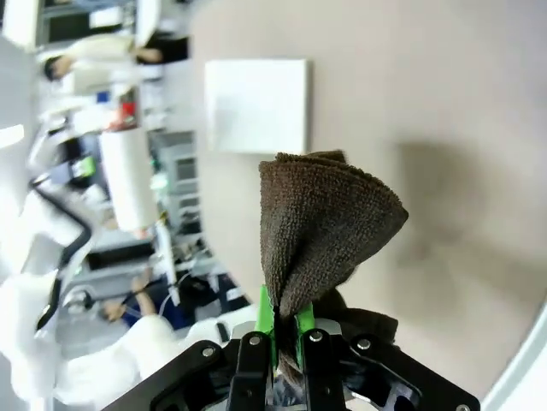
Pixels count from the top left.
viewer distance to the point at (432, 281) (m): 0.226
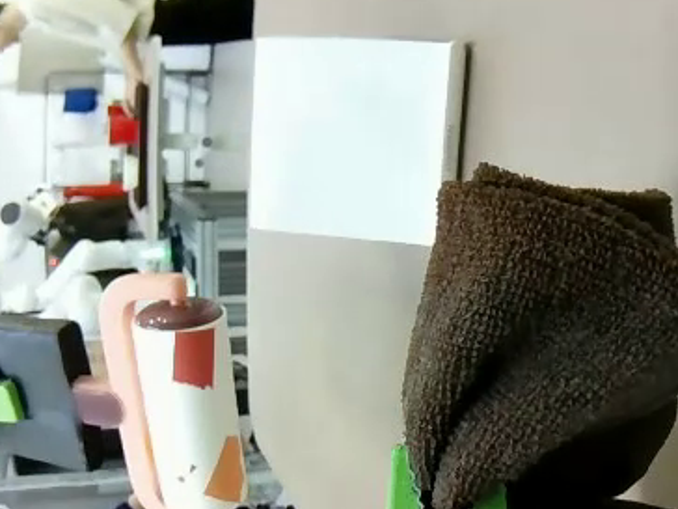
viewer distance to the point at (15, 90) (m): 4.421
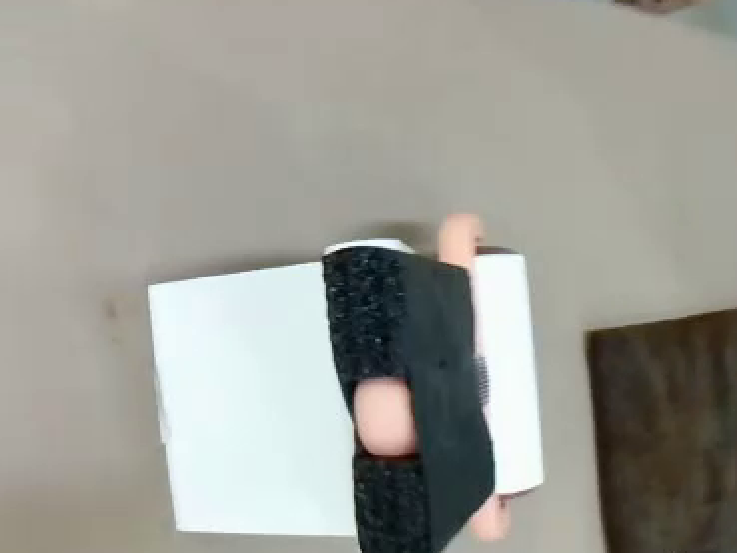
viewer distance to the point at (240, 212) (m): 0.310
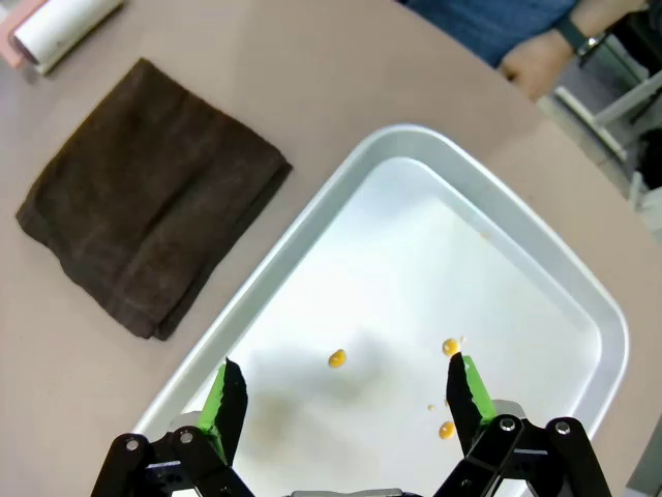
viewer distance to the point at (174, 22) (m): 0.273
